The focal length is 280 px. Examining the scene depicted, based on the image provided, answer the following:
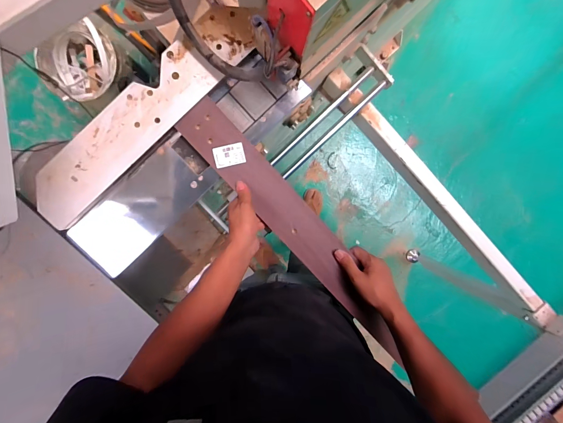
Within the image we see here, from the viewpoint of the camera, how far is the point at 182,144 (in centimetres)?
58.2

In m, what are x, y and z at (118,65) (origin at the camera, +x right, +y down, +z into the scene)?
(-0.601, -0.537, 1.042)

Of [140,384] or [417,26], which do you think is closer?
[140,384]

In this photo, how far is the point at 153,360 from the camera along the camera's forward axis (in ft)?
1.344

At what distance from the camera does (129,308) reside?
2.054 ft

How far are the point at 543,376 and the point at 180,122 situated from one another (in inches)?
40.42

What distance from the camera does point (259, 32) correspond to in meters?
0.477

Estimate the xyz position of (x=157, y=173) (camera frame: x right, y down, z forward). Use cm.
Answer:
(-36.4, -11.2, 83.1)

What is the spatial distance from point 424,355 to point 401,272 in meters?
1.137

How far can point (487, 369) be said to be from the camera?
1241mm

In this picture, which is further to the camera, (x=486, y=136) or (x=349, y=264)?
(x=486, y=136)

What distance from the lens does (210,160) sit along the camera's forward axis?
0.572m

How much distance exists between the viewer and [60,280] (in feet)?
1.992

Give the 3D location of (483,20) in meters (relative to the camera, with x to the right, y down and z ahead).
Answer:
(1.137, -1.071, 1.589)

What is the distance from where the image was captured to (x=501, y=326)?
1.155 meters

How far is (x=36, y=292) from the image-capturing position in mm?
607

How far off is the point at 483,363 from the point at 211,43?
5.252 feet

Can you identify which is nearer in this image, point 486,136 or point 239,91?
point 239,91

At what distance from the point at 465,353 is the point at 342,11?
1.533 metres

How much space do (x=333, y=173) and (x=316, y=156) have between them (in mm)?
130

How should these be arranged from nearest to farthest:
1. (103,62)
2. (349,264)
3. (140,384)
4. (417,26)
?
1. (140,384)
2. (349,264)
3. (103,62)
4. (417,26)

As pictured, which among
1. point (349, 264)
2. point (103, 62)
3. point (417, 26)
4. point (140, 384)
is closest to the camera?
point (140, 384)

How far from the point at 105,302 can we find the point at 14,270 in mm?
197
